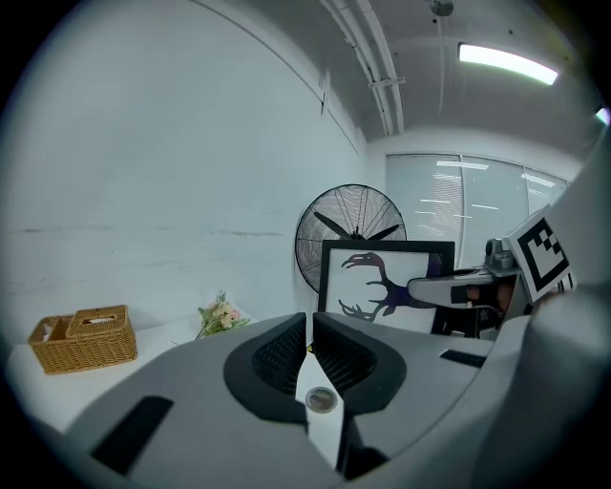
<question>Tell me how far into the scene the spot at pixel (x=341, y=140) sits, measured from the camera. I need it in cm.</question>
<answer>Looks like 116.2 cm.</answer>
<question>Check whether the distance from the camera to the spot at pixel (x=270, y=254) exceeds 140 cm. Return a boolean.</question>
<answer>false</answer>
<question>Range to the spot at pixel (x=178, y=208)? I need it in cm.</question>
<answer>About 34.8 cm from the camera.</answer>
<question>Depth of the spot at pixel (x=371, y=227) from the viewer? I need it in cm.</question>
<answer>The depth is 89.8 cm.</answer>
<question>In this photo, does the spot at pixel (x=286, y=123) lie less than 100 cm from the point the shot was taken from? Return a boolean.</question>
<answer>true</answer>
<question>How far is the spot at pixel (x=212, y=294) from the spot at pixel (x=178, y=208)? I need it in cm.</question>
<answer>My estimate is 32.6 cm.</answer>
